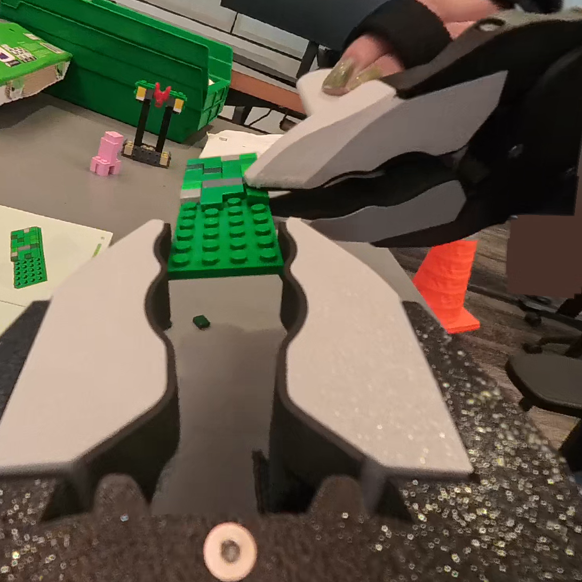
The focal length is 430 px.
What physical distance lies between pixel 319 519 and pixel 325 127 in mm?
119

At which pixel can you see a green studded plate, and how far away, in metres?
[225, 251], 0.124 metres

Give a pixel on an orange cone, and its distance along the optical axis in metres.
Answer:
(444, 290), 1.868 metres

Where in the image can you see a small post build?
[156, 124]

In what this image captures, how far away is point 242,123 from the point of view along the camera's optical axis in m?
0.88

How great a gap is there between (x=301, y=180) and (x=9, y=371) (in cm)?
10.7

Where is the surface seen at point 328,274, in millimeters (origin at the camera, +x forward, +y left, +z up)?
(105, -8, 5)

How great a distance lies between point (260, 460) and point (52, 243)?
18.5 centimetres

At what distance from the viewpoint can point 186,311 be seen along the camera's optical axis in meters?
0.27

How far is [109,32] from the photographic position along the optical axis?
1.570 feet

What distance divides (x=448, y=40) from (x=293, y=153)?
7.0 centimetres

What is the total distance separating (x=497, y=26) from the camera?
14.5cm

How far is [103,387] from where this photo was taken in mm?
71

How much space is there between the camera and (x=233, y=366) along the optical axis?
0.24m

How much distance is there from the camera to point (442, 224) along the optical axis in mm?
194

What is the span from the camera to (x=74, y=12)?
467mm

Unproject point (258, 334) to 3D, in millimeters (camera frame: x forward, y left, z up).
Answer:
(277, 23, -26)
